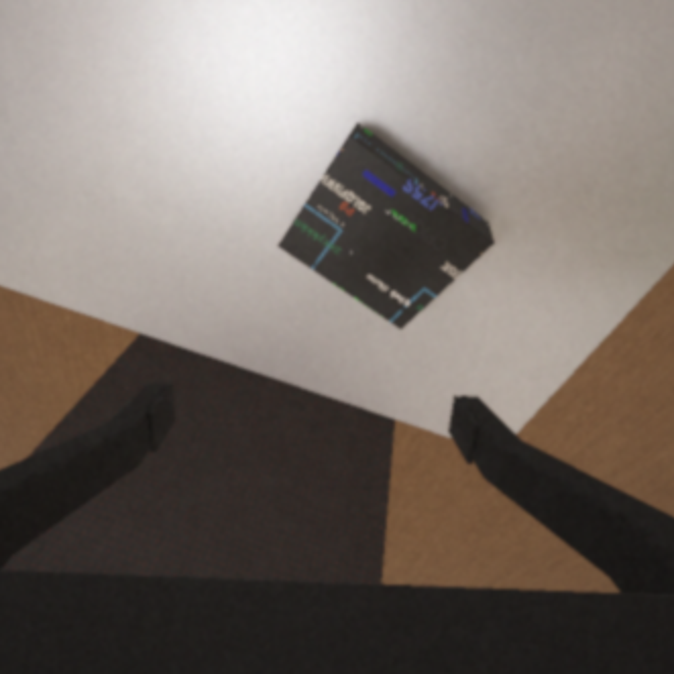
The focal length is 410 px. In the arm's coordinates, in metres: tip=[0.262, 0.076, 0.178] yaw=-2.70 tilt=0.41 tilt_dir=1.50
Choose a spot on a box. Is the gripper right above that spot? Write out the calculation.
Box: at (385, 231)
Where the gripper would land: (360, 244)
Gap right in the image ≈ 0.014 m
Gap up in the image ≈ 0.010 m
Image right, in the arm's axes = (cos(yaw), sin(yaw)) = (cos(-2.70), sin(-2.70)) = (-0.904, -0.427)
Image up, in the arm's axes = (-sin(yaw), cos(yaw)) = (0.427, -0.904)
Move = gap right × image right + gap up × image up = 0.014 × (-0.904, -0.427) + 0.010 × (0.427, -0.904) = (-0.008, -0.015) m
Goal = tip + move = (0.262, 0.076) + (-0.008, -0.015) = (0.254, 0.061) m
Distance to move = √((-0.008)² + (-0.015)²) = 0.017 m
Lined up (within 0.02 m)? 0.017 < 0.02, so yes
